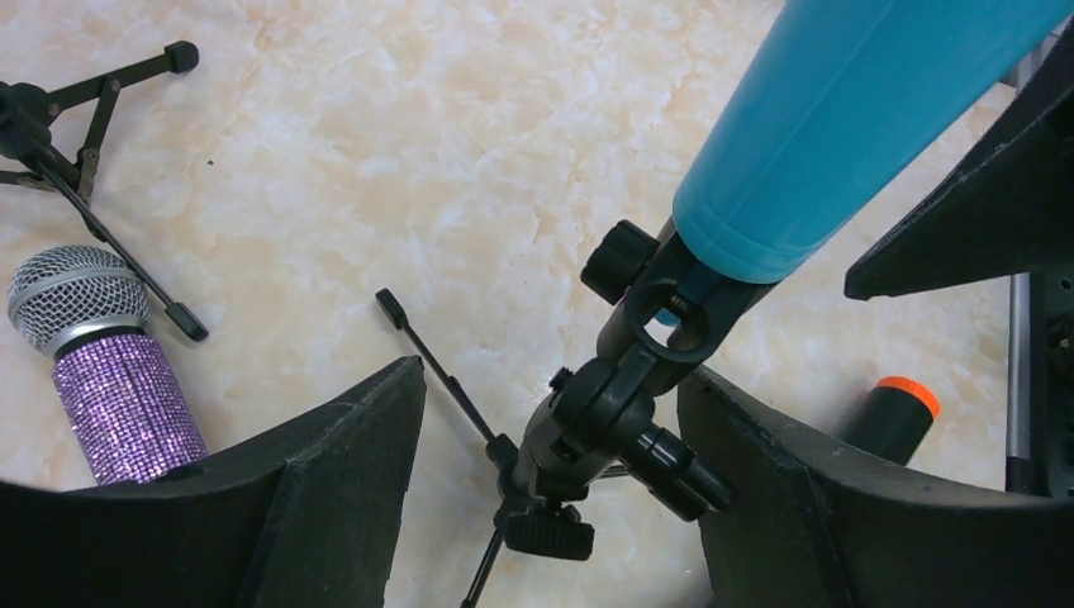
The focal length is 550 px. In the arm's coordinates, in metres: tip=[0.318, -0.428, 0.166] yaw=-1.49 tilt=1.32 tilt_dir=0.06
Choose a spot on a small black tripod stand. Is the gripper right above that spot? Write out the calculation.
Small black tripod stand: at (32, 108)
Spot straight below the gripper: (524, 447)
Offset right in the image ≈ -0.235 m
Offset up in the image ≈ 0.143 m
Image right, in the arm's axes = (cos(yaw), sin(yaw)) = (cos(-1.49), sin(-1.49)) = (0.081, -0.997)
Image up, in the arm's axes = (-sin(yaw), cos(yaw)) = (0.997, 0.081)
Move = offset right × image right + offset up × image up = -0.235 × (0.081, -0.997) + 0.143 × (0.997, 0.081) = (0.124, 0.246) m
New position = tip + move = (0.318, -0.428) + (0.124, 0.246) = (0.442, -0.182) m
Length of the move = √(0.124² + 0.246²) = 0.275 m
Lined up (within 0.02 m)? 0.275 ≥ 0.02, so no
